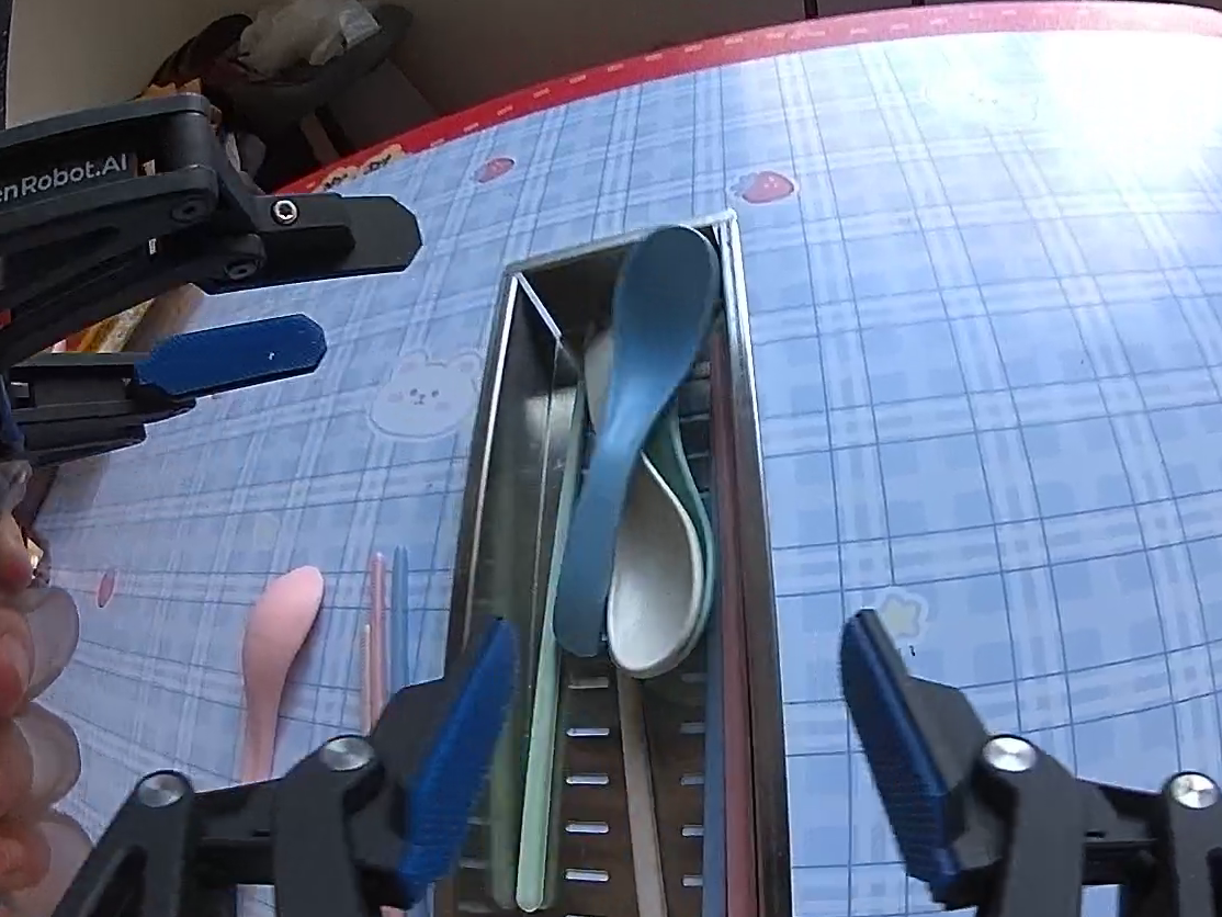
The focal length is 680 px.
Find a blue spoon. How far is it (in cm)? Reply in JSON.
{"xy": [641, 422], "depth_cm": 21.8}
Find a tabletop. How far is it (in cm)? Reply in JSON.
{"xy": [1063, 433], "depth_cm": 20.5}
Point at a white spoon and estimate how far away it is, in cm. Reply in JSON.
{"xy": [663, 587], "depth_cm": 19.5}
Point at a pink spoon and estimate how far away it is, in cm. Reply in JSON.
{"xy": [279, 653], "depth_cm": 23.8}
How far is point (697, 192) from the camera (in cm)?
31.8
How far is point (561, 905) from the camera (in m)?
0.174
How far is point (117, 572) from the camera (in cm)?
32.0
